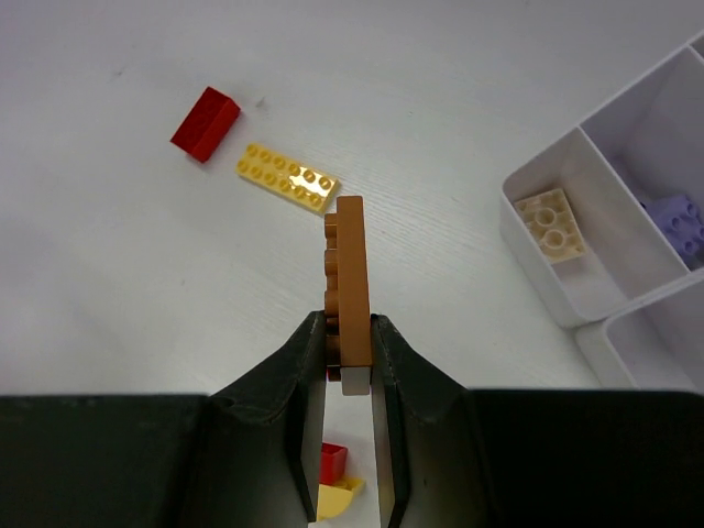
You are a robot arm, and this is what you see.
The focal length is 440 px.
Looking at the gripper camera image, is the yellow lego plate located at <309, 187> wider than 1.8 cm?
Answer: yes
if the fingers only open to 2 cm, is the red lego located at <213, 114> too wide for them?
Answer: yes
